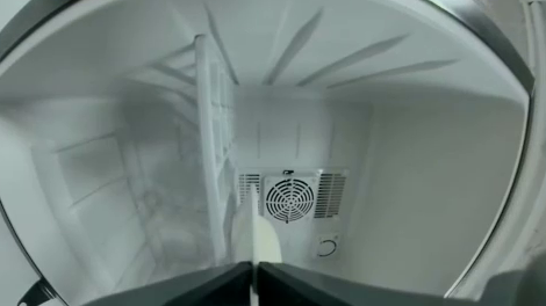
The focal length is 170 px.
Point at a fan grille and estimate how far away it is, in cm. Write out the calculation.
Position in the image: (288, 201)
Opposite edges: (269, 210), (311, 189)
Apparent span = sqrt((311 - 269)**2 + (210 - 189)**2) = 47 px
Real span ~ 7.9 cm
Distance from the camera = focal length * real span / apparent span = 170 * 7.9 / 47 = 28.6 cm
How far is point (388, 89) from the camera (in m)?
0.15
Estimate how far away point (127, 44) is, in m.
0.06
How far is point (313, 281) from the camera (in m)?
0.07
